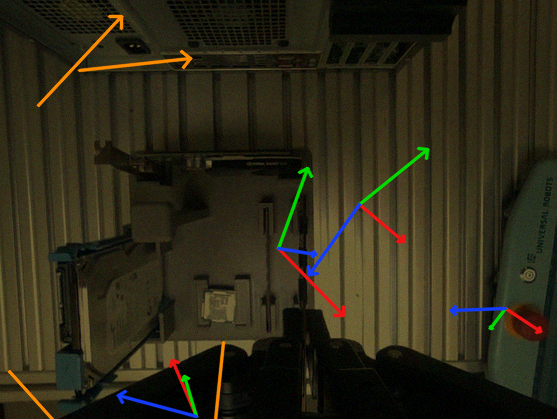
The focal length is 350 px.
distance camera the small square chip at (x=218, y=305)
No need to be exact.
About 384 millimetres from the camera.

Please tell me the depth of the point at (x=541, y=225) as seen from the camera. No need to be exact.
357 millimetres, roughly.

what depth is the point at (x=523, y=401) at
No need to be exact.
It's roughly 80 millimetres from the lens.

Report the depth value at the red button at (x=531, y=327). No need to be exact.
Depth: 343 millimetres.

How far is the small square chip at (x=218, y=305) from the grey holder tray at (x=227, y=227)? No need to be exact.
Best guess: 88 millimetres.

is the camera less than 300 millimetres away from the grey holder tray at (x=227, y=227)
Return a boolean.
false

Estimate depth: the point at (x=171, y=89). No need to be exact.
Close to 383 millimetres.

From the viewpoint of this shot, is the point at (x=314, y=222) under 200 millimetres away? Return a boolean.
false

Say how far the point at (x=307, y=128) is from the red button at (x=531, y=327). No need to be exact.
309 millimetres

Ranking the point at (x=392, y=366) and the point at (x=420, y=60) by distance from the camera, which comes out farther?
The point at (x=420, y=60) lies farther out.

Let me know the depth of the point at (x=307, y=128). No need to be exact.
Its depth is about 386 millimetres.

